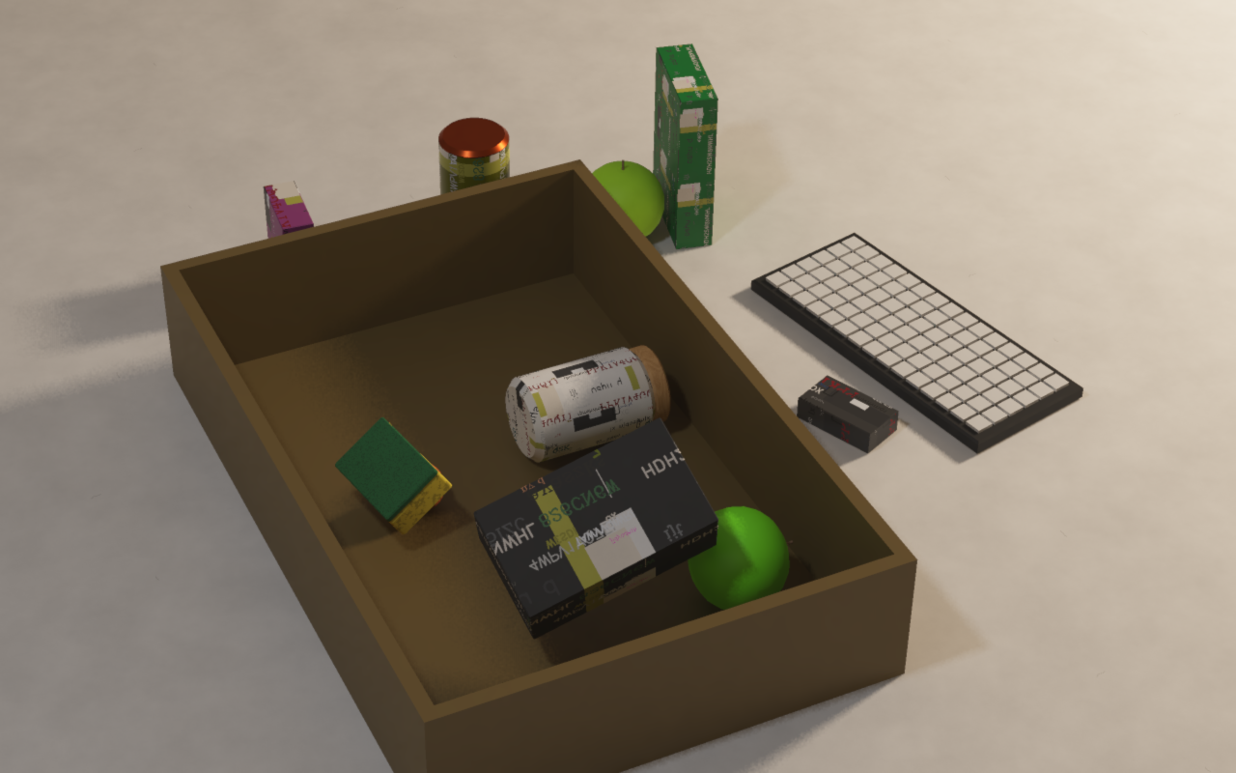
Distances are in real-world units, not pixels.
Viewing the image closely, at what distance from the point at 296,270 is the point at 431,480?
0.968 ft

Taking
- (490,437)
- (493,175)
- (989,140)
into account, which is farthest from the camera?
(989,140)

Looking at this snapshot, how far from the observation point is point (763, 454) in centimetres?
210.1

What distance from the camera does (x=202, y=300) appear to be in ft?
7.308

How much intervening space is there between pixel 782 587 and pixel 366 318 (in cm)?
51.6

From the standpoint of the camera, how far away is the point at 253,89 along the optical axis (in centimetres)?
265.3

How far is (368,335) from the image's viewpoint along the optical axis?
2320mm

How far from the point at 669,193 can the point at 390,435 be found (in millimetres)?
467

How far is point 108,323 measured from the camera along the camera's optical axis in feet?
7.662

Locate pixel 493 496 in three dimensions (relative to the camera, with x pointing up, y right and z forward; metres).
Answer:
(-0.092, -0.104, 2.148)

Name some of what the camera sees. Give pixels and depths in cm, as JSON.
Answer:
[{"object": "keyboard", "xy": [917, 341], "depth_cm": 230.0}, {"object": "box", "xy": [597, 528], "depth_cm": 193.1}]

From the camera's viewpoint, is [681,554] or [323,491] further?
[323,491]

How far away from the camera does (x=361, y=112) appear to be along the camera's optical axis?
8.599 feet

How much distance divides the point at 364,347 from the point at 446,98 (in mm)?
432

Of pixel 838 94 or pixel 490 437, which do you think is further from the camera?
pixel 838 94

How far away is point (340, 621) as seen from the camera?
1933mm

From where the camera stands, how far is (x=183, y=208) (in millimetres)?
2482

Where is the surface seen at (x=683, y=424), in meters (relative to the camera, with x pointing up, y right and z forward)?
(-0.033, 0.057, 2.226)
